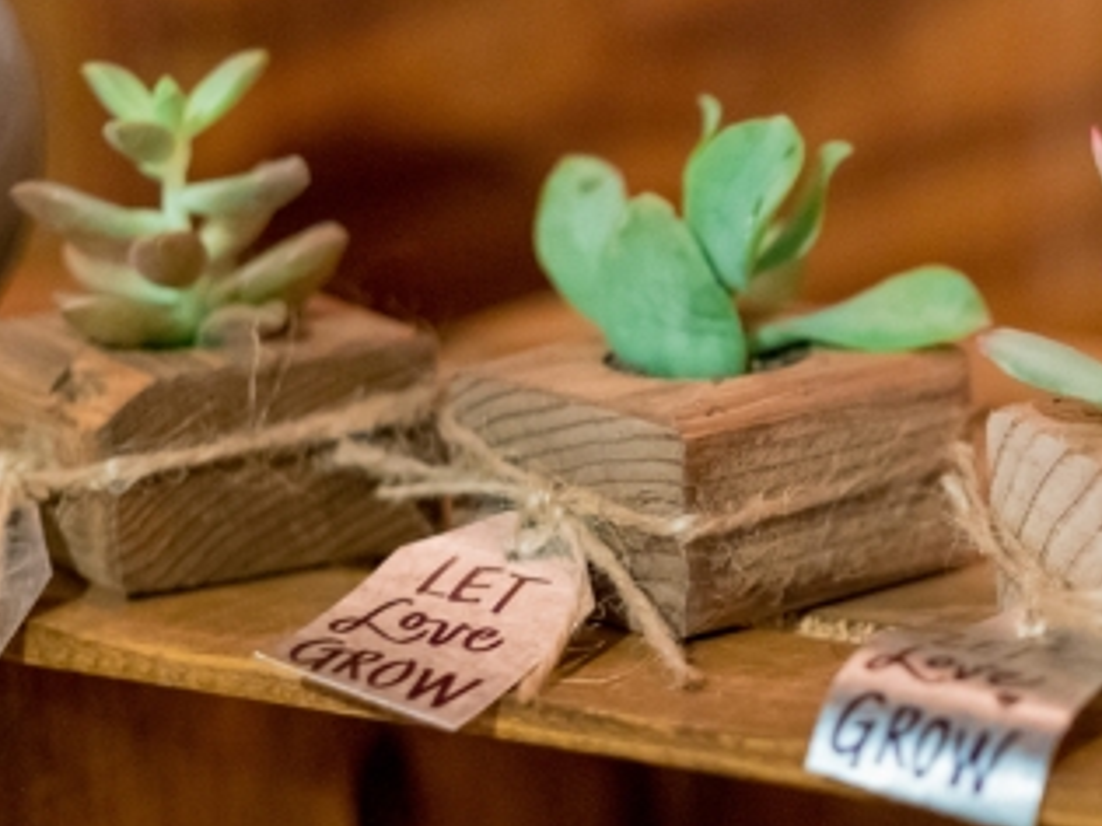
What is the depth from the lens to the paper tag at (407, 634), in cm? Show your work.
Edge pixels: (307, 680), (519, 516)
True size parallel to the image plane ≈ 5.4 cm
Apparent size = sqrt((519 - 307)^2 + (680 - 516)^2) = 268 px
Focal length ≈ 5120 px
Depth = focal length * true size / apparent size = 5120 * 5.4 / 268 = 103.2 cm
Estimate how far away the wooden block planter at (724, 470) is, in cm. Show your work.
Edge pixels: (444, 405), (971, 415)
True size parallel to the image plane ≈ 11.0 cm
Apparent size = sqrt((971 - 444)^2 + (415 - 405)^2) = 527 px
Depth = focal length * true size / apparent size = 5120 * 11.0 / 527 = 106.9 cm
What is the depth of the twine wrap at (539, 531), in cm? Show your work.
Edge pixels: (326, 455), (774, 514)
True size parallel to the image plane ≈ 9.4 cm
Apparent size = sqrt((774 - 326)^2 + (514 - 455)^2) = 452 px
Depth = focal length * true size / apparent size = 5120 * 9.4 / 452 = 106.5 cm
